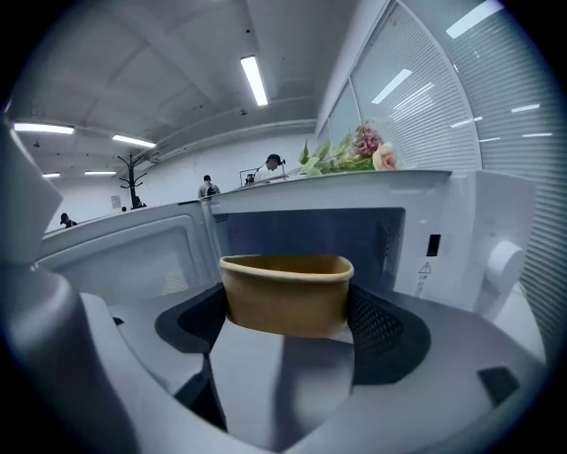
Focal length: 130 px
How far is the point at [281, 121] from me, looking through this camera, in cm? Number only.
324.1
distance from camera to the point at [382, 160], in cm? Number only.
17.5
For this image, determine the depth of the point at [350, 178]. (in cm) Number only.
13.6
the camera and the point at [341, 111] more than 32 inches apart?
yes
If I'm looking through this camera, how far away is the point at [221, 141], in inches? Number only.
149.1
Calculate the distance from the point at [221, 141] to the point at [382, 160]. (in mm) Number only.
4993
